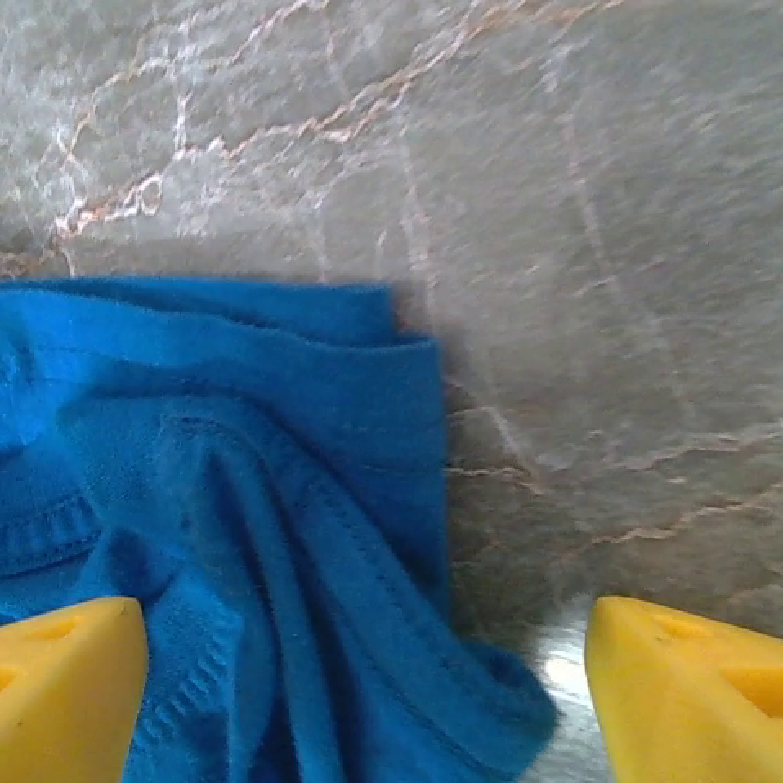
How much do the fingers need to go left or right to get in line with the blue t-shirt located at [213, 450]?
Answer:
2.4 cm left.
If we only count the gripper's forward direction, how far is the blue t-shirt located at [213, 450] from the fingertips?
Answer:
About 1.9 cm.
